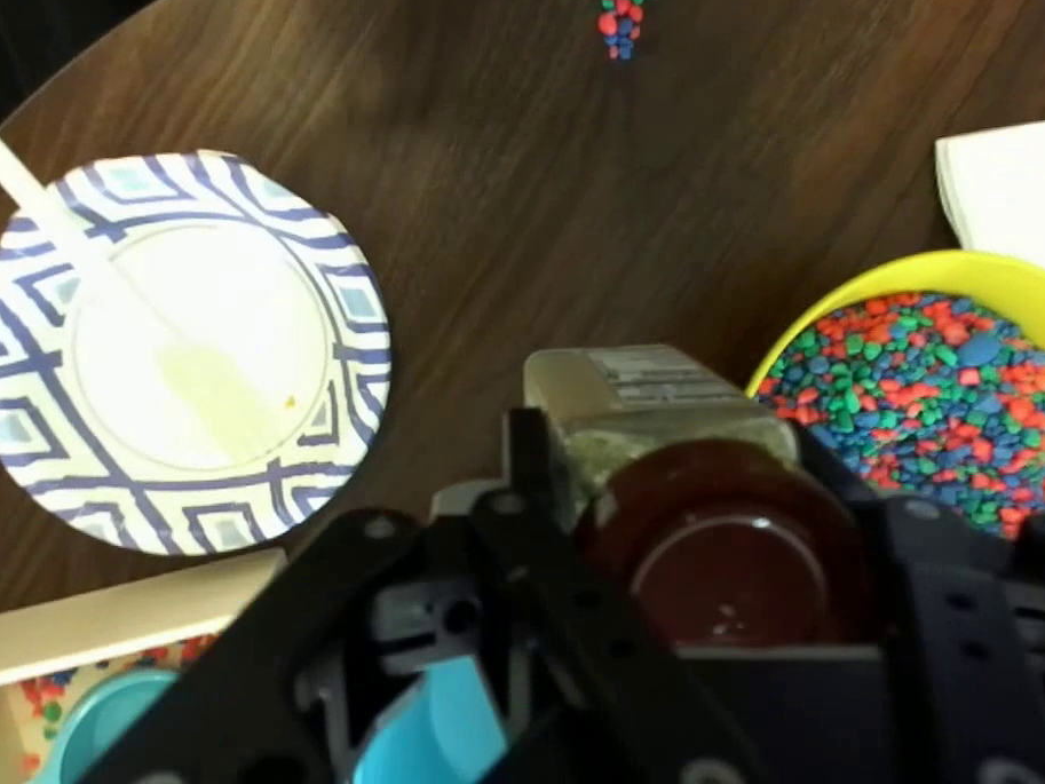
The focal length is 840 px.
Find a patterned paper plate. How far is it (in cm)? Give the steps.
Position in the image: (242, 259)
Edges: (71, 525), (281, 186)
Size in pixels = √((281 − 71)² + (525 − 186)²) = 399 px
Physical size ≈ 14.8 cm
Depth = focal length × physical size / size in pixels = 840 × 14.8 / 399 = 31.2 cm
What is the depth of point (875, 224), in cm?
36.7
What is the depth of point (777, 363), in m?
0.336
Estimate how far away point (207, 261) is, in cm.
33.5
